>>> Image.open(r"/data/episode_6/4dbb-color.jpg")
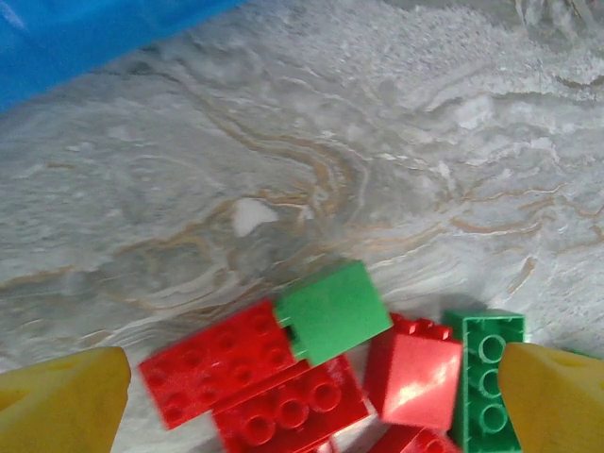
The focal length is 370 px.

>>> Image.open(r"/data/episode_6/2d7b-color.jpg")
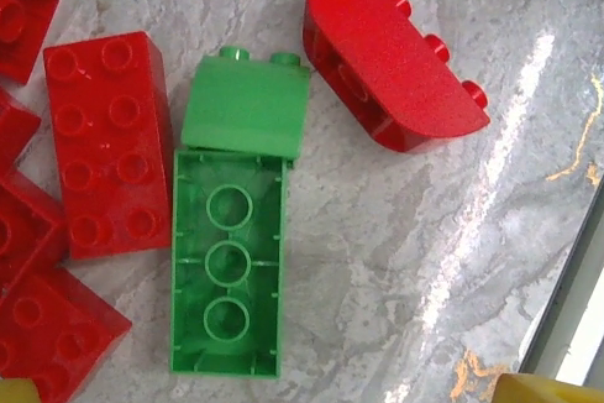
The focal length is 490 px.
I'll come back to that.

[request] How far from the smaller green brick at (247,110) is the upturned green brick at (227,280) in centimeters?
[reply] 4.8 centimetres
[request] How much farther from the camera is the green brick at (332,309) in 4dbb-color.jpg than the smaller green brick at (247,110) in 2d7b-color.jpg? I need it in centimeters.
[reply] 2.4 centimetres
